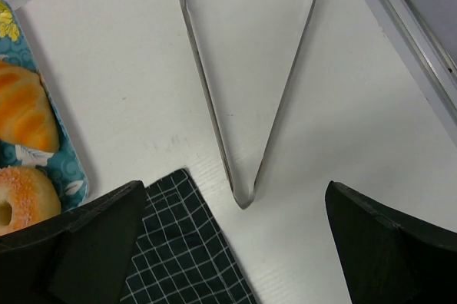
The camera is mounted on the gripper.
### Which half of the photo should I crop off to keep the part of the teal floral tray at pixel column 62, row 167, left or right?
right

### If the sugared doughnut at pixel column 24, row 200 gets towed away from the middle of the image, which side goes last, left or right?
right

